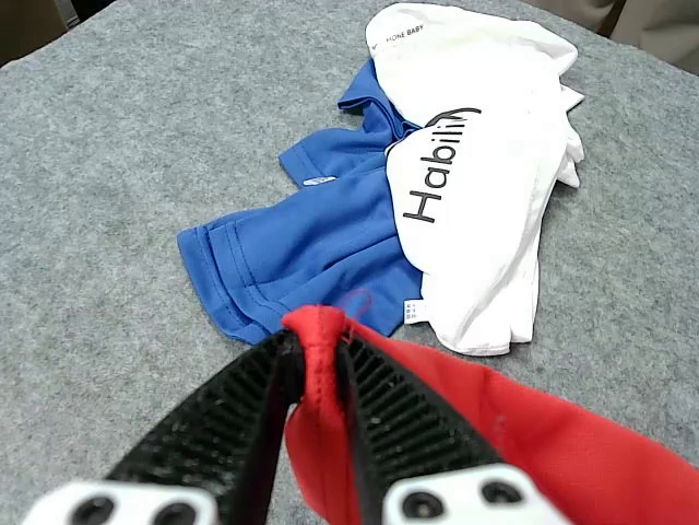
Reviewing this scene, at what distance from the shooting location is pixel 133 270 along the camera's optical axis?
31.3cm

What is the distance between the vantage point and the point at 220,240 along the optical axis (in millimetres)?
307

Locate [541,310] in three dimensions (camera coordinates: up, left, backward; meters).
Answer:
(-0.032, -0.123, -0.299)

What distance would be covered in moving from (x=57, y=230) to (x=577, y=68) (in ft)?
1.332

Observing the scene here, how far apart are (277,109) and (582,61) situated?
0.249m

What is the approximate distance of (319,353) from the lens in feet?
0.418

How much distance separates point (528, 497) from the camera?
0.246 feet

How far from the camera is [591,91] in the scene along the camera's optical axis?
0.387 m

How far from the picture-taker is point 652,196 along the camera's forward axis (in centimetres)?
33.8

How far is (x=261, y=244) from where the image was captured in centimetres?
30.3

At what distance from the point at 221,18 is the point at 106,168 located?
178 millimetres

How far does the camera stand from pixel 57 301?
11.99 inches

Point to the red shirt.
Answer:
[548, 448]

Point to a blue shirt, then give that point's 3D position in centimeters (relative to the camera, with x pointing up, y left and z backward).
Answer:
(307, 242), at (0.9, 1.8, -30.7)

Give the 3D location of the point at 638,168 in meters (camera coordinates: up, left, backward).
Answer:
(0.061, -0.211, -0.349)

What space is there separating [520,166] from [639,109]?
0.153m

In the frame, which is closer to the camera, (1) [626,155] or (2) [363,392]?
(2) [363,392]

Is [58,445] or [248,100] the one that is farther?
[248,100]

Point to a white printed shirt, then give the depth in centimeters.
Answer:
[481,186], 29.0 centimeters

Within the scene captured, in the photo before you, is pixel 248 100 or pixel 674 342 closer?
pixel 674 342
